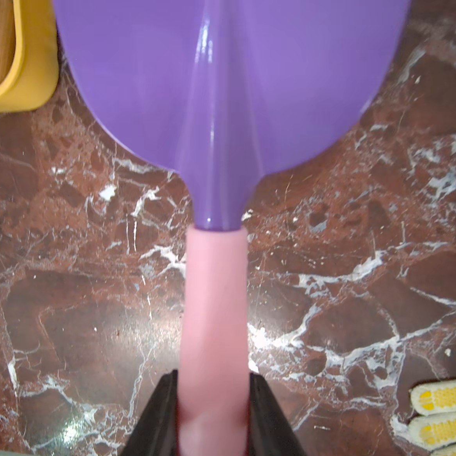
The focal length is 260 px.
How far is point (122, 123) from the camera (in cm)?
6.8
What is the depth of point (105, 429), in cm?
34.2
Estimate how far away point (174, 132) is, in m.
0.07
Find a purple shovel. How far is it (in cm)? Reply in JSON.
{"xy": [225, 88], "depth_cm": 6.1}
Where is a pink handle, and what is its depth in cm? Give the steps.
Location: (215, 374)
Edge pixels: (180, 346), (247, 346)
Size in pixels = 247 - 180 = 67 px
True size ≈ 1.9 cm
Distance = focal length × true size / size in pixels = 260 × 1.9 / 67 = 7.4 cm
